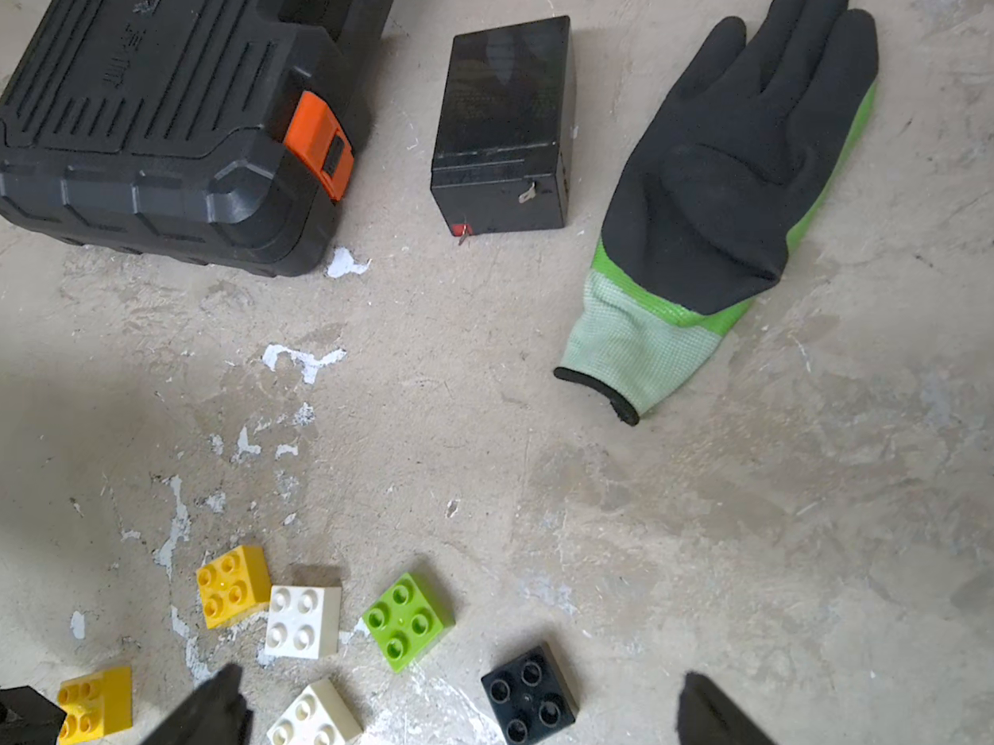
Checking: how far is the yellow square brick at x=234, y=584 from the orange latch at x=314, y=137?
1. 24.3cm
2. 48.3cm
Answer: 1
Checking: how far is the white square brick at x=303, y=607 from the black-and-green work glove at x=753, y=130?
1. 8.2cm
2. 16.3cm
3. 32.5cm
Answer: 3
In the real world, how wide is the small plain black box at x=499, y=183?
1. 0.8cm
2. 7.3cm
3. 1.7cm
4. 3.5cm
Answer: 2
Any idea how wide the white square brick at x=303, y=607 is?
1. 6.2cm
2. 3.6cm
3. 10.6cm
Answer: 2
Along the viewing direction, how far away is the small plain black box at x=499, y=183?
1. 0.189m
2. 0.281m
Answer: 2
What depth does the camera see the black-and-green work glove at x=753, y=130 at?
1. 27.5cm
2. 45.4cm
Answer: 1
